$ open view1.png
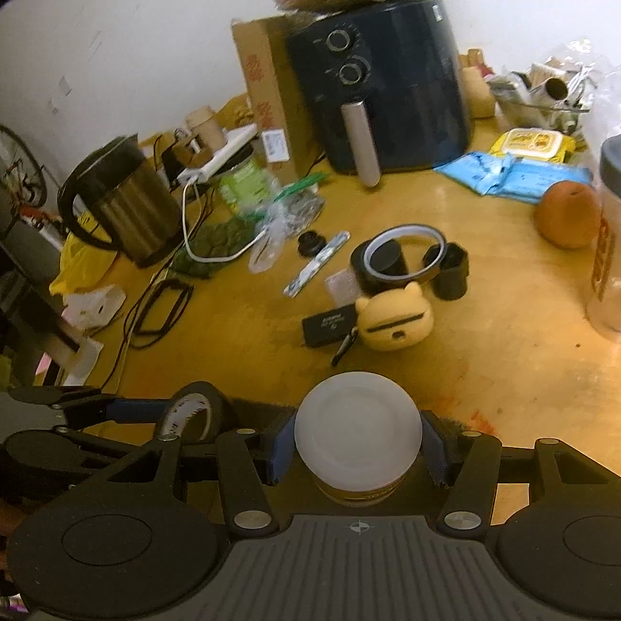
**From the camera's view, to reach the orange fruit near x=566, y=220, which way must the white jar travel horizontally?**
right

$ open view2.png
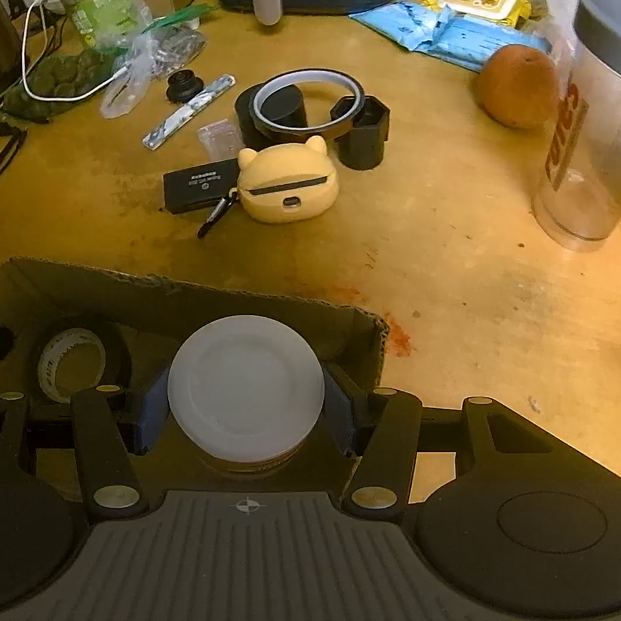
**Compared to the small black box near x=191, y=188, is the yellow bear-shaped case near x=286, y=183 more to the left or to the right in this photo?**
right

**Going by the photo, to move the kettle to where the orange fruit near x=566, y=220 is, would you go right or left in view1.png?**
right

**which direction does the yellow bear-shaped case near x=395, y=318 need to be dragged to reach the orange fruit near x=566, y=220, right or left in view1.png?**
right

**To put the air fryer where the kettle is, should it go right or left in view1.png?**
left

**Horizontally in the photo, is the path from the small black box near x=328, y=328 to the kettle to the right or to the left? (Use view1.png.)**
left

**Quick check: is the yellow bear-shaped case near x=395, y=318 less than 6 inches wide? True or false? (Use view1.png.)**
True.

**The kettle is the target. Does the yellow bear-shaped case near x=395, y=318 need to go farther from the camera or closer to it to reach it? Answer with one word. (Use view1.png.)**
farther

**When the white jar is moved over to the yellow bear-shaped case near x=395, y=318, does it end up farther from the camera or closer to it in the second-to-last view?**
farther

